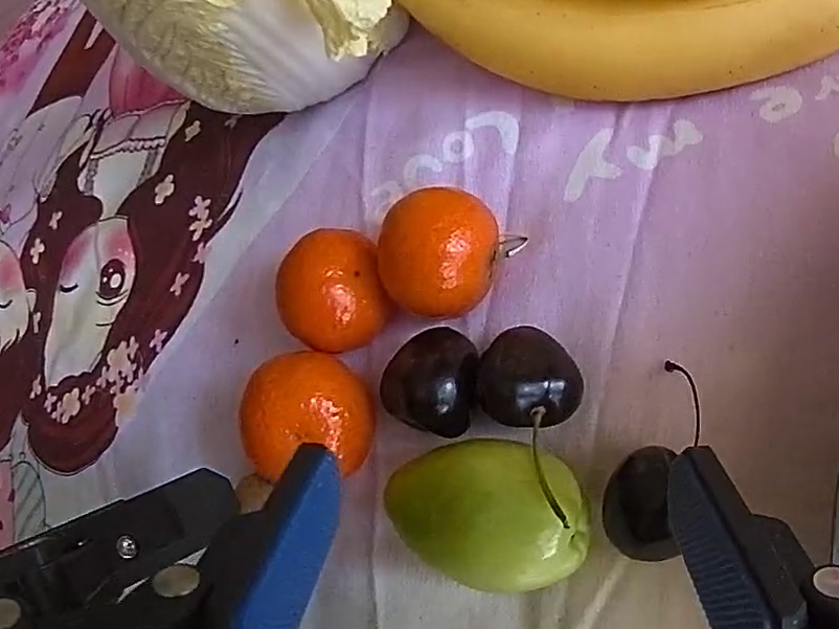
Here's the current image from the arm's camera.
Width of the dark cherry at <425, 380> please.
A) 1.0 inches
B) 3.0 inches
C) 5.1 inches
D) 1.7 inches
A) 1.0 inches
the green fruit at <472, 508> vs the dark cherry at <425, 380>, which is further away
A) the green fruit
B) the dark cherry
B) the dark cherry
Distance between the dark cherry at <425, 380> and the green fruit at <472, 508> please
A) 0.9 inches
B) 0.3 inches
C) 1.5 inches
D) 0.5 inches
C) 1.5 inches
